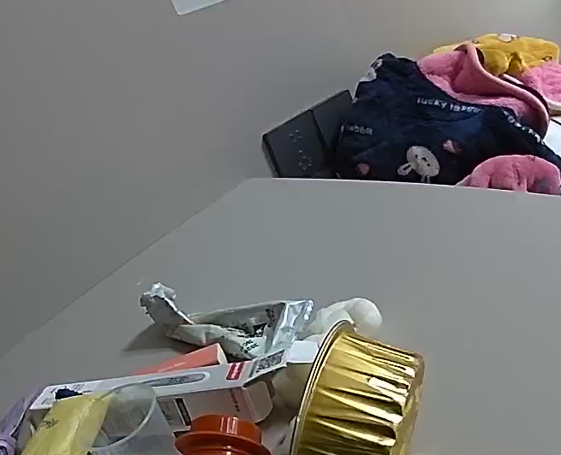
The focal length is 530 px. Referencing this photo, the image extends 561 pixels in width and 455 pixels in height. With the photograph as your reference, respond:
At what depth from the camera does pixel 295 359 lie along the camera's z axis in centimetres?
25.7

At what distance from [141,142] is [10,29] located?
190 mm

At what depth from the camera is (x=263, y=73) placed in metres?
0.657

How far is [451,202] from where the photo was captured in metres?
0.420

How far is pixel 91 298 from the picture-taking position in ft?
1.668

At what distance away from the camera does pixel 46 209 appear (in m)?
0.490

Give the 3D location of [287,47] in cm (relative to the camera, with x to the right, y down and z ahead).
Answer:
(1.0, -24.3, 68.0)

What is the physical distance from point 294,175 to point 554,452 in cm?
53.7

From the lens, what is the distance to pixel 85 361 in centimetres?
39.7

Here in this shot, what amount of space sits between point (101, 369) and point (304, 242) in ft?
0.641

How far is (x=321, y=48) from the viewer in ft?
2.367

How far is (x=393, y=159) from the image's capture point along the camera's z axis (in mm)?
626

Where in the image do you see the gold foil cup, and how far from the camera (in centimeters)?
[358, 435], 16.4 centimeters

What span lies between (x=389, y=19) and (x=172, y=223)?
514mm

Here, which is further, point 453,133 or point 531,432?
point 453,133

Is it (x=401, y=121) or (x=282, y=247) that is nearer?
(x=282, y=247)

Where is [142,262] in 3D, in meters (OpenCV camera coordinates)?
(-0.142, 0.035, 0.534)

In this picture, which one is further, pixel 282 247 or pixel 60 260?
pixel 60 260
